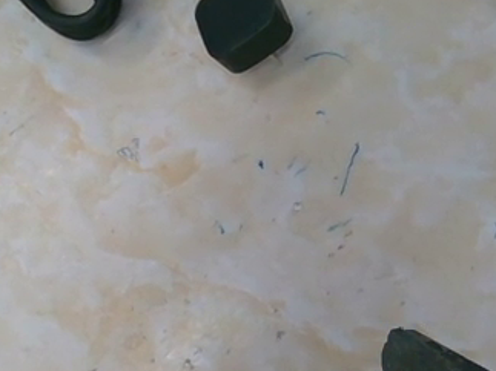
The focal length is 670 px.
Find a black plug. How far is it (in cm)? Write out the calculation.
Pixel: (246, 25)
Edges: (203, 39), (280, 0)
Span in the image = √((280 − 203)² + (39 − 0)²) = 86 px
Actual span ≈ 3.6 cm
Distance = focal length × actual span / span in the image = 670 × 3.6 / 86 = 28.0 cm
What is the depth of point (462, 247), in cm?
27.7
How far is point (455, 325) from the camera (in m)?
0.272
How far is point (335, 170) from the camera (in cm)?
29.3
